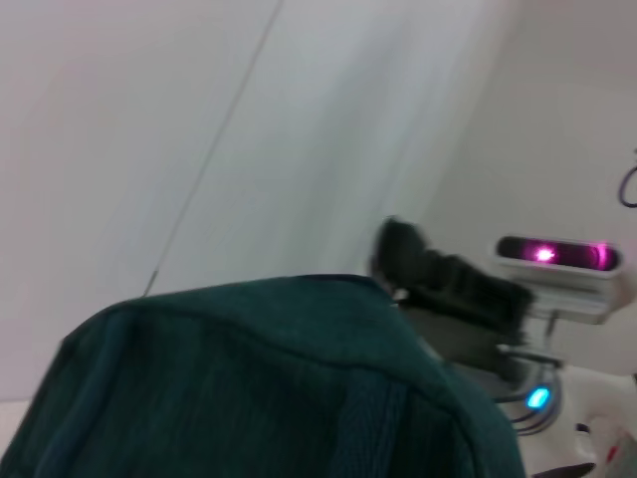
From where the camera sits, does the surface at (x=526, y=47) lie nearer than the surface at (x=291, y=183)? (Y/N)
N
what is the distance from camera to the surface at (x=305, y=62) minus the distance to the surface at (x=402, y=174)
-0.5 m
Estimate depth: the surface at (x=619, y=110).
1.5 m
